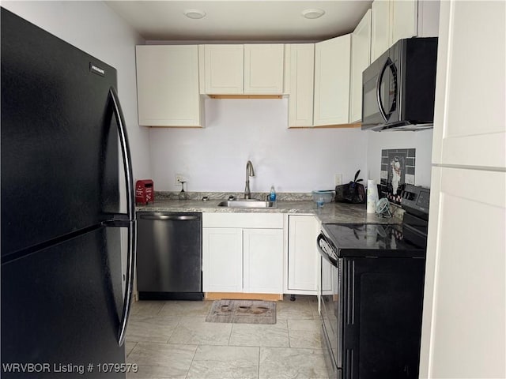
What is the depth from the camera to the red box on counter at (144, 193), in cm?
310.0
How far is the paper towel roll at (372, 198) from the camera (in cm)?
262.8
